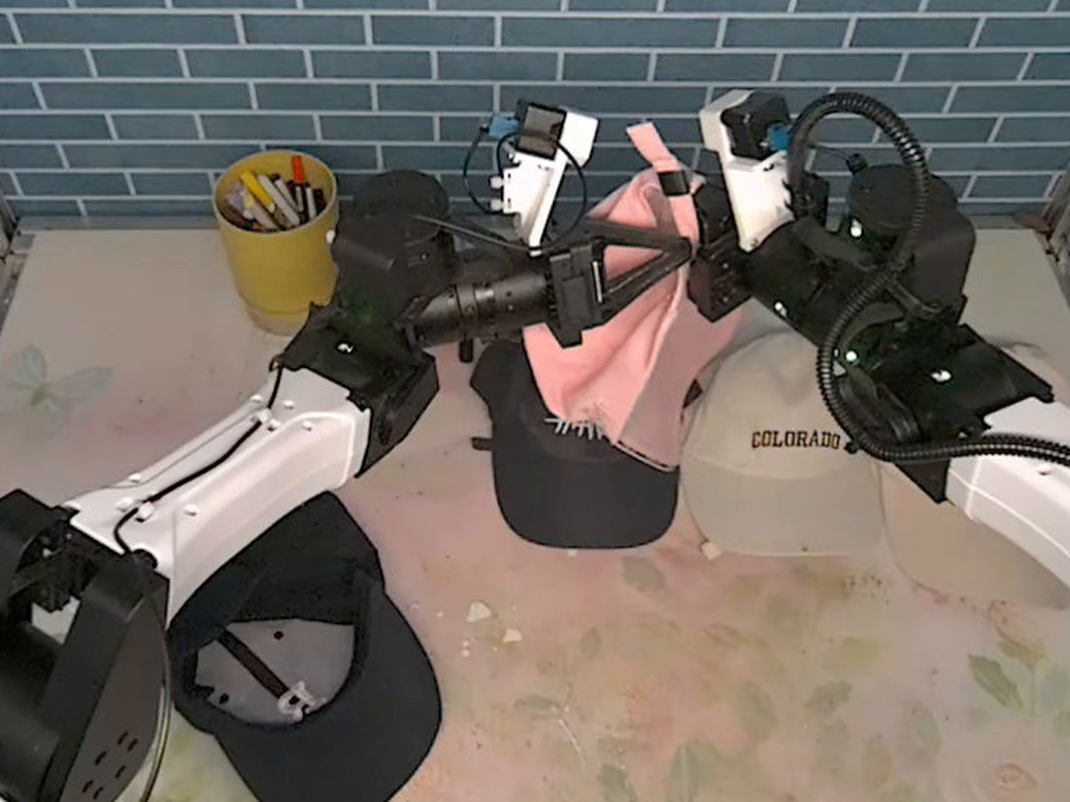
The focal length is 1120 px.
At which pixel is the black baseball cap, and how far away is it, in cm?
(294, 647), 91.6 cm
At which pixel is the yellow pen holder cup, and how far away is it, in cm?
(273, 244), 104.8 cm
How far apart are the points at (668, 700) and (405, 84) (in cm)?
63.8
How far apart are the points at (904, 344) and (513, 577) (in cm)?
45.5
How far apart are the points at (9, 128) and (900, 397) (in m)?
0.954
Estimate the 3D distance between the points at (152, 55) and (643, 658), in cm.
73.0
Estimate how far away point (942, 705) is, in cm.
90.0
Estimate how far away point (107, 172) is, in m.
1.217
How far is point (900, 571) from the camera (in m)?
0.979
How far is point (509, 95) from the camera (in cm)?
113.6
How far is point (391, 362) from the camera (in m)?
0.663
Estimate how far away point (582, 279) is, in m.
0.679
